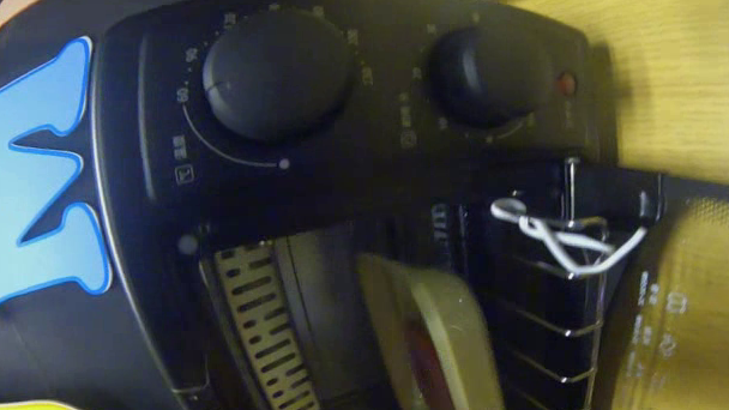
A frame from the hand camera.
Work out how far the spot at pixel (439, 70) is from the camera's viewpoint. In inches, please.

4.1 inches.

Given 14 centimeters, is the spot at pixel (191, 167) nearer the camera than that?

Yep.

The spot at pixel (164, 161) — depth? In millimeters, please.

84 millimeters.

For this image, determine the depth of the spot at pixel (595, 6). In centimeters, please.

13.6 centimeters.

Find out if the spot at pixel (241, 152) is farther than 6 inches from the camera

Nope.

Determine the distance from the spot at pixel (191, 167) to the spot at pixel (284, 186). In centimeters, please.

2.5 centimeters.

